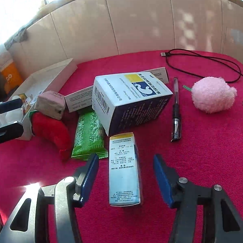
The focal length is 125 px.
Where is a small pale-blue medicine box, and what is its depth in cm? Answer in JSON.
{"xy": [124, 170], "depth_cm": 10.2}
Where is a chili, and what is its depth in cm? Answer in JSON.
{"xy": [52, 129], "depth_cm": 16.7}
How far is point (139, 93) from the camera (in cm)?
12.3
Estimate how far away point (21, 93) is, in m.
0.367
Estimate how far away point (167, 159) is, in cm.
13.5
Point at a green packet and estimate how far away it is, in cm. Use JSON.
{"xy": [89, 133], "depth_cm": 17.0}
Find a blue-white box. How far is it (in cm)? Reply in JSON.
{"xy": [131, 99], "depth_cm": 11.5}
